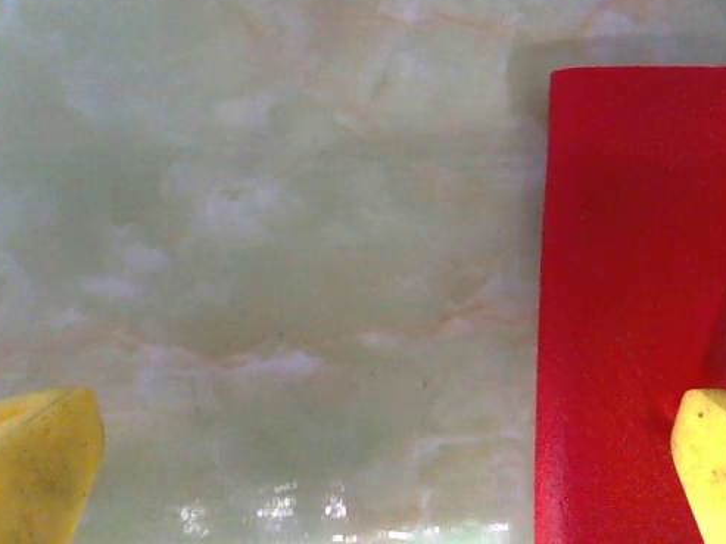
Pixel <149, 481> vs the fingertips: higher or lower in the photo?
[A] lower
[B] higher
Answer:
[A]
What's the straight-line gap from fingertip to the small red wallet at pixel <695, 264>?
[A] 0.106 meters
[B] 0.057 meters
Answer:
[B]
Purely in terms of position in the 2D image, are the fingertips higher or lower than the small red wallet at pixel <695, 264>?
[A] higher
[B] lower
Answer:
[B]
